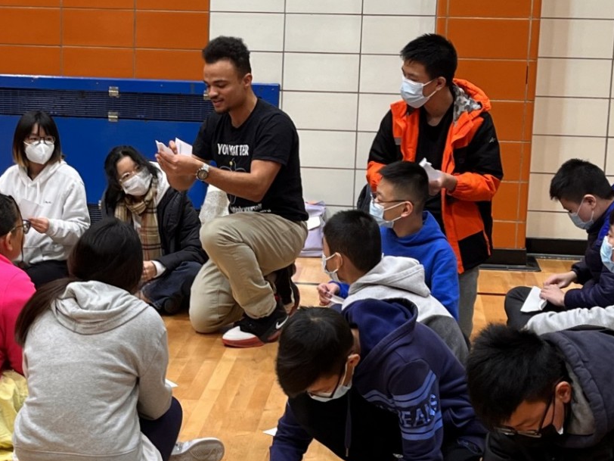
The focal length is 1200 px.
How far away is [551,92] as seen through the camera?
288 inches

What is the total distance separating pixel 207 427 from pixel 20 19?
4043 mm

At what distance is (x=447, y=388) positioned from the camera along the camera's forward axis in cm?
337

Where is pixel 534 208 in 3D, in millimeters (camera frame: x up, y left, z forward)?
(131, -1369, 7439)

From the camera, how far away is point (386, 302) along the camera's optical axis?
3.26m

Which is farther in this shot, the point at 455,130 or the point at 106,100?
the point at 106,100

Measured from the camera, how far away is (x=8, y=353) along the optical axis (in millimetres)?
3838

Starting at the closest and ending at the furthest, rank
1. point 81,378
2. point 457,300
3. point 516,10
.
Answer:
point 81,378
point 457,300
point 516,10

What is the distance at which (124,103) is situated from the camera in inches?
290

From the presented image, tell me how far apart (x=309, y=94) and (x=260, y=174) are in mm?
2402

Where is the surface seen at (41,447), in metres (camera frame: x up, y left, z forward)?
(-0.62, 0.75, 3.33)

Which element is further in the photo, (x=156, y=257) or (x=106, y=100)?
(x=106, y=100)

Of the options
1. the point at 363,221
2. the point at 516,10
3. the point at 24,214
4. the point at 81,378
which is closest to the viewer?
the point at 81,378

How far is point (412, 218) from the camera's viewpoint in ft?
15.1

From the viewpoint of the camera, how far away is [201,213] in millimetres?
6112

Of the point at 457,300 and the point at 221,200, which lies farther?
the point at 221,200

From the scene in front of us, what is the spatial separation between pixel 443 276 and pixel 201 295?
142 centimetres

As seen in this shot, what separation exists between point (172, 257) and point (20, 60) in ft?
7.73

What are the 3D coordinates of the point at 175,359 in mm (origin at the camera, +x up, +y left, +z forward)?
(-561, 568, 5159)

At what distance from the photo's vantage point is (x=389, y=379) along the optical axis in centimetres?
312

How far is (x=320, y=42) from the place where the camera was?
7395 mm

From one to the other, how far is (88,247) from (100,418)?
1.61 feet

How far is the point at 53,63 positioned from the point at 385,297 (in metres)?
4.31
